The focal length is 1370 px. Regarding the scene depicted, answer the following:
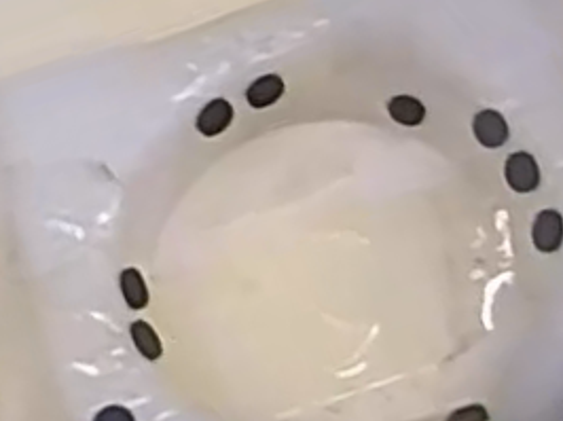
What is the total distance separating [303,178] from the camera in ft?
1.223

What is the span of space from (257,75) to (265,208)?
4.0cm

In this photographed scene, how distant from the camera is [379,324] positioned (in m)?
0.363

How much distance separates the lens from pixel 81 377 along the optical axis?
0.319 meters

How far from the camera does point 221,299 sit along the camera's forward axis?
1.179ft

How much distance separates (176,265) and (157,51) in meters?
0.056

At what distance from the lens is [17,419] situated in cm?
34.6

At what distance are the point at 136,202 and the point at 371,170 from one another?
2.80 inches

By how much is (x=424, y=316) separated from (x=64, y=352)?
97mm

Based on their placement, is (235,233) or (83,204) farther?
(235,233)

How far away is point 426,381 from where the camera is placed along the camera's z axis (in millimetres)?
358

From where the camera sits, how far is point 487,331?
355mm

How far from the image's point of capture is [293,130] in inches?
14.81

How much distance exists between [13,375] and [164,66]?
0.088 metres

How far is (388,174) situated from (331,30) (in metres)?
0.046

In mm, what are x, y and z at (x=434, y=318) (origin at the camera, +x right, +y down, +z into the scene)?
(40, 28, 363)

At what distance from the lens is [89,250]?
327 mm

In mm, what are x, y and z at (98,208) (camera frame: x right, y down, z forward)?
(-44, 0, 330)

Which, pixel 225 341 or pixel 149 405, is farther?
pixel 225 341

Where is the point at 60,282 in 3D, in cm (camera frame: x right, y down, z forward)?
(-5.3, 1.7, 32.6)
